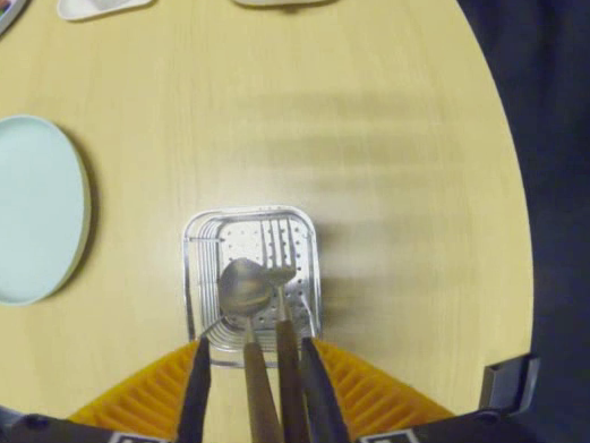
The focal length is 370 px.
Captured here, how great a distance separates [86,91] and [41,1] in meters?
0.224

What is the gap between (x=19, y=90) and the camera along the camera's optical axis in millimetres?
305

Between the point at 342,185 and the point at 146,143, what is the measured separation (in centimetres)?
18.0

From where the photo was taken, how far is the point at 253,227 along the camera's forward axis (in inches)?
11.42

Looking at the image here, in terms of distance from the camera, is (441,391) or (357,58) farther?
(357,58)

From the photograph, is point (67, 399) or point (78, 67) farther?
point (78, 67)

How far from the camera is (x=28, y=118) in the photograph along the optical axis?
272mm

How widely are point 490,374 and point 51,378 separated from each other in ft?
1.397

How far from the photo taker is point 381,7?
31.9cm

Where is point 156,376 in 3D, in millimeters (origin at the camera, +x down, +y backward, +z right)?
(63, -109, -45)

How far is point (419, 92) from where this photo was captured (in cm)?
31.1

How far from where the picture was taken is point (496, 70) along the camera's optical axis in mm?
661

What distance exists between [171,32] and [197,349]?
34.4 cm

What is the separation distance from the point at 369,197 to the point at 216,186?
0.423ft

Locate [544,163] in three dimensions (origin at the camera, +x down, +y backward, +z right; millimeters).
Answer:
(-115, -598, 506)

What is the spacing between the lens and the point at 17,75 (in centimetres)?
30.6

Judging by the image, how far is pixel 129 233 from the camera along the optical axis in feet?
0.978

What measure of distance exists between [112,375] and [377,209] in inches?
11.76

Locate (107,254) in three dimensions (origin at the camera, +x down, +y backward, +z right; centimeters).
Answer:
(3.7, -29.6, -16.7)

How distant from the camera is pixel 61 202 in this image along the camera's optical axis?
11.49 inches
